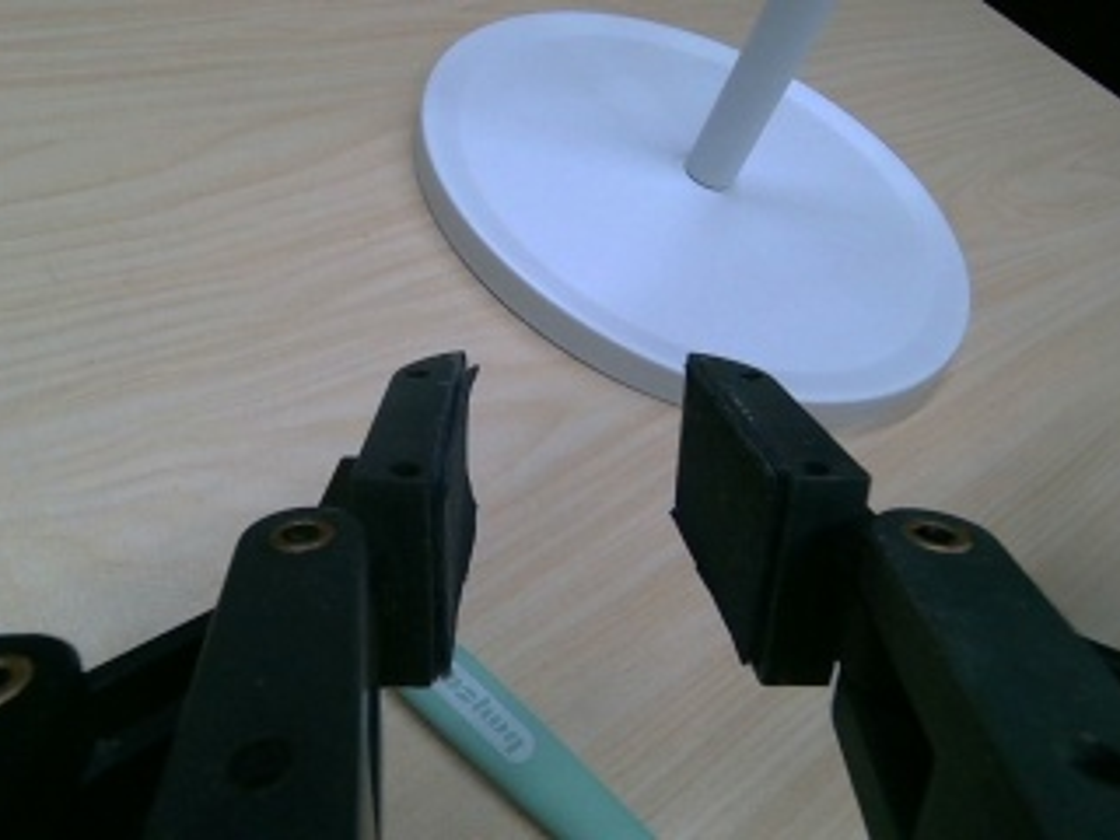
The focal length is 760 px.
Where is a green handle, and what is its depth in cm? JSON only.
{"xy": [523, 750], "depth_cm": 14.5}
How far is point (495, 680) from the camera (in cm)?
15.2
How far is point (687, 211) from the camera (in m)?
0.259
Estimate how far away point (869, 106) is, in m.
0.374
